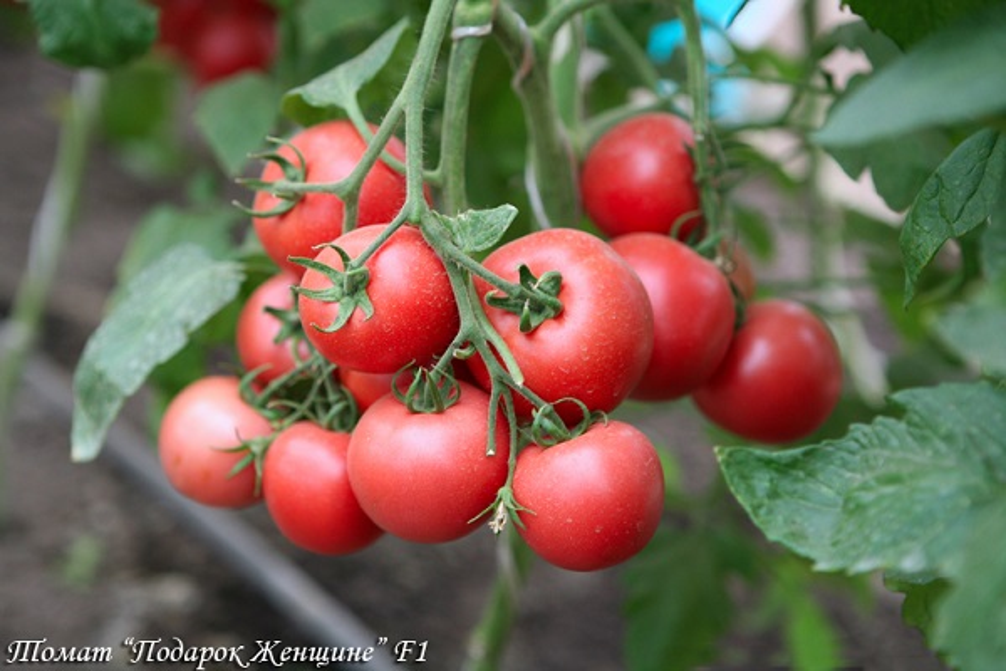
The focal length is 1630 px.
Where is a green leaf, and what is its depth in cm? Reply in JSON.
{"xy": [145, 336], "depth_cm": 74.0}
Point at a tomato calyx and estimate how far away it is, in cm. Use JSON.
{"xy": [339, 289], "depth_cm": 58.5}
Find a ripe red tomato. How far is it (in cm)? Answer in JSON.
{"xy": [582, 324], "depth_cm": 59.8}
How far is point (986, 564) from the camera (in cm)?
47.9
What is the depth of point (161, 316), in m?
0.74
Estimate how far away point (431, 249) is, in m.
0.60
